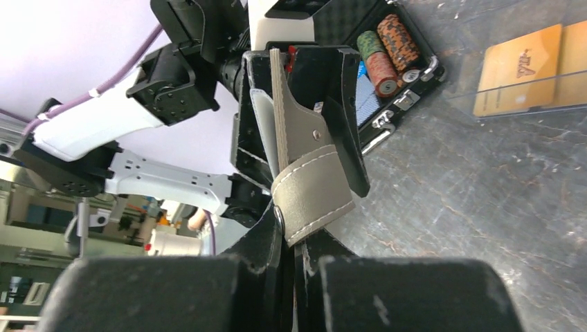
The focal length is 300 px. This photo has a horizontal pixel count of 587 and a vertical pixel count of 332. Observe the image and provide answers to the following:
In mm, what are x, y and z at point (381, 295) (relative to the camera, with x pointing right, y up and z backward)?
(9, -13, -31)

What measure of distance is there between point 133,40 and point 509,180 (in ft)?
2.34

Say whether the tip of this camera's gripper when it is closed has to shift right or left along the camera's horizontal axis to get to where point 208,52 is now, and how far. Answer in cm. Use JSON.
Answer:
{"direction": "left", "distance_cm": 7.5}

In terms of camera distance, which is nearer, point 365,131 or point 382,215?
point 382,215

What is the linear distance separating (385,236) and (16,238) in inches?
250.73

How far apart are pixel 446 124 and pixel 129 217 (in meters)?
6.79

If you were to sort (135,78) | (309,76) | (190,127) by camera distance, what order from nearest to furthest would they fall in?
(309,76) → (135,78) → (190,127)

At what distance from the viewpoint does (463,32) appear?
40.4 centimetres

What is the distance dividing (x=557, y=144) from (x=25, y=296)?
6.52 metres

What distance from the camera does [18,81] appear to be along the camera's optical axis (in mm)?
642

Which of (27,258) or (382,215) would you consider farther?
(27,258)

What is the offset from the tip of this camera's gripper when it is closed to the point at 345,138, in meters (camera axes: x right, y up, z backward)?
(0.046, 0.041, -0.106)

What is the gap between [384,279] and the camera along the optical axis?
3.2cm

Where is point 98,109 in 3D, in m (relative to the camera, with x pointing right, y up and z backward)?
(-0.224, 0.067, -0.343)

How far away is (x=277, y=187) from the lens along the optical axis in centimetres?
10.7

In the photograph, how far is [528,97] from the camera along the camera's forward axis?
29.8 cm

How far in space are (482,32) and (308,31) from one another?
28.4 cm

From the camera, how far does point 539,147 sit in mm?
289

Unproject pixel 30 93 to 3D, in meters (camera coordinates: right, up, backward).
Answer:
(-0.586, 0.166, -0.663)

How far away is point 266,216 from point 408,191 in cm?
33.6

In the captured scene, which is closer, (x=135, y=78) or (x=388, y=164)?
(x=135, y=78)

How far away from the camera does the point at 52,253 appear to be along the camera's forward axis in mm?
4915

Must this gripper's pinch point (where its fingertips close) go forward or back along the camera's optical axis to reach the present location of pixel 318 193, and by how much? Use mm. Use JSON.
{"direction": "back", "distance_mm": 48}

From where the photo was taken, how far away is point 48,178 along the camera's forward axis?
0.42 m

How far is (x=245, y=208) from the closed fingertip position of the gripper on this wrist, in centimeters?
40.3

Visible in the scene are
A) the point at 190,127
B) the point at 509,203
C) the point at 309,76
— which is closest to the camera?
the point at 309,76

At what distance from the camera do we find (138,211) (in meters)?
6.15
